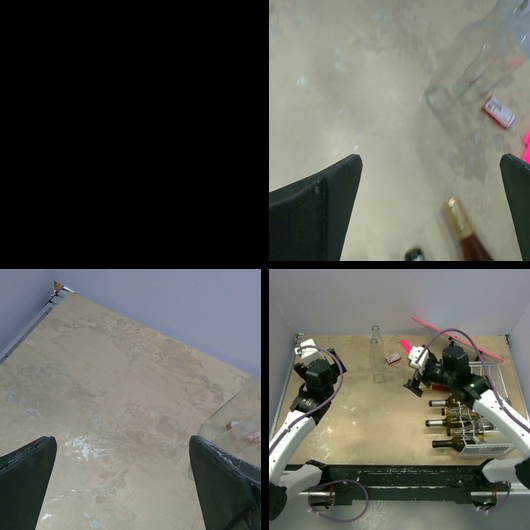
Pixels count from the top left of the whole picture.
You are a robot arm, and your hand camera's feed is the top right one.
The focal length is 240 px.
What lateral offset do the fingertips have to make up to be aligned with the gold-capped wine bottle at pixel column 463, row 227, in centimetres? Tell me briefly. Best guess: 4.9 cm to the right.
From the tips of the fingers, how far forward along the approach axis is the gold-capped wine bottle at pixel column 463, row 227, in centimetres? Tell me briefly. Still 3.5 cm.
